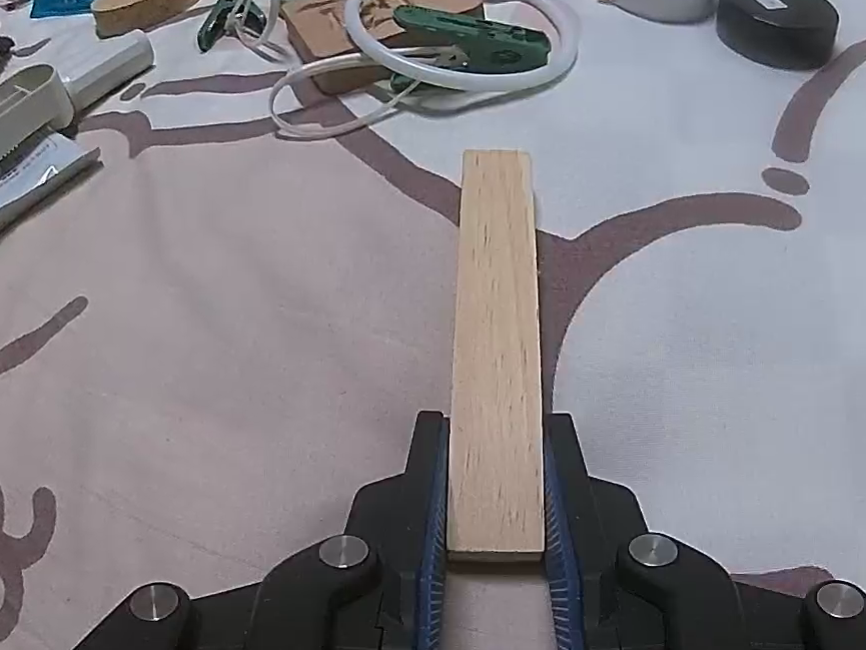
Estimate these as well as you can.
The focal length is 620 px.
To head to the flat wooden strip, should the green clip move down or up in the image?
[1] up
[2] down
[2] down
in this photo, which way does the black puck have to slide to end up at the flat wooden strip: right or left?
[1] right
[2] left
[2] left
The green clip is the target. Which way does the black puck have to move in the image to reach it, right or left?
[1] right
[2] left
[2] left
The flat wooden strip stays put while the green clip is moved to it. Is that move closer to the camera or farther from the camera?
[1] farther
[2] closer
[2] closer
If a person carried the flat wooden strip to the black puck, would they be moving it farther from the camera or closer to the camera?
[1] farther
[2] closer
[1] farther
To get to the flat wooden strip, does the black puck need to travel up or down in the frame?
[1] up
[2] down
[2] down
